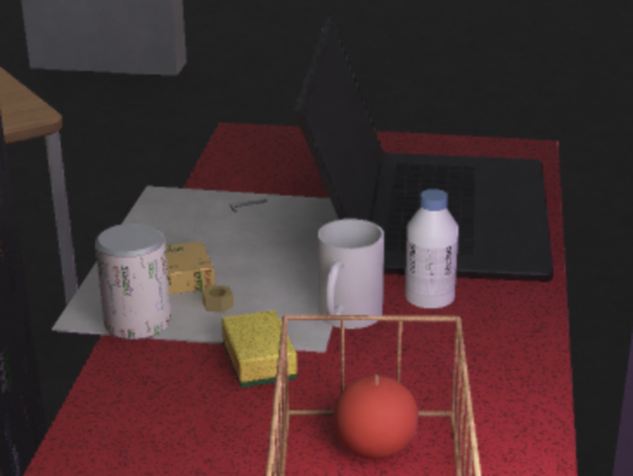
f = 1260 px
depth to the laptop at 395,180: 5.7 feet
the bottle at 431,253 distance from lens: 4.6 feet
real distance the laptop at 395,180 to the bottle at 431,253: 1.1 feet
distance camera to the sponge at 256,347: 4.3 feet
